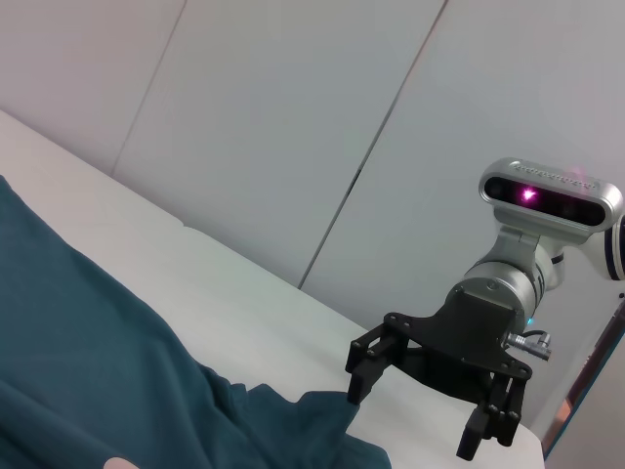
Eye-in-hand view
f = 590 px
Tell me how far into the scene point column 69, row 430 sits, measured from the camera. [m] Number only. 0.305
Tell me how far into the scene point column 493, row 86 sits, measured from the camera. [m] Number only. 0.820
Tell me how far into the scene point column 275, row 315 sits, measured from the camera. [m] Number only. 0.728
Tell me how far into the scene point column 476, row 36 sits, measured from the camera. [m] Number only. 0.822
